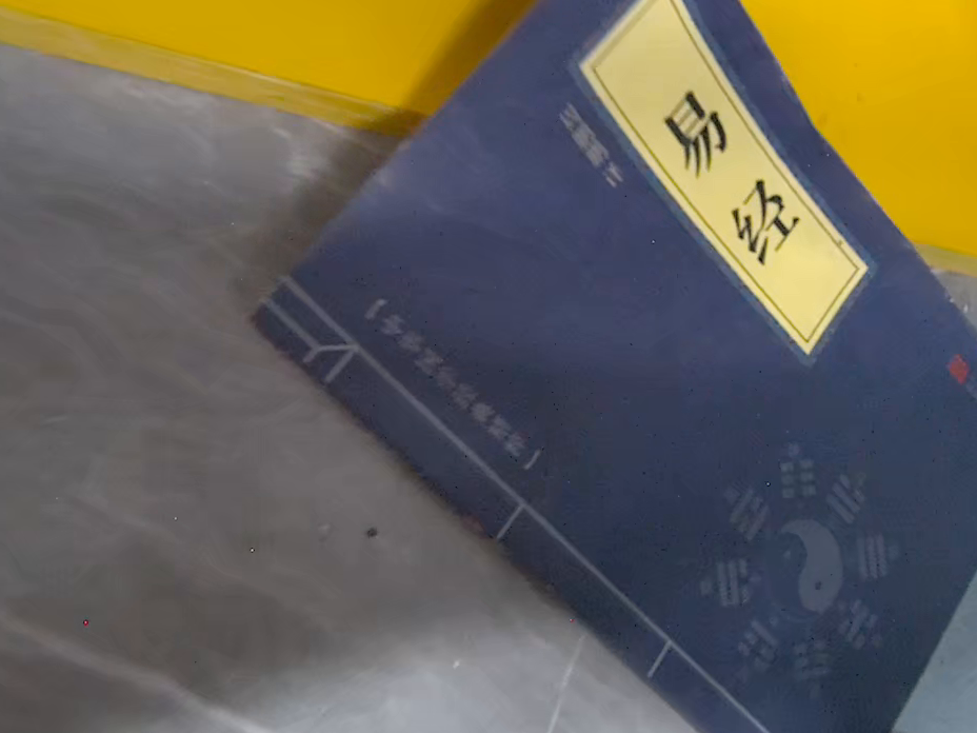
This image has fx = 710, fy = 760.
Query: Once the photo is flipped top to bottom, which side of the frame holds the navy book, left or right?
Result: Right
Query: If the image were rotated a full 360 degrees, which side would the navy book be on, right or left?
Result: Right
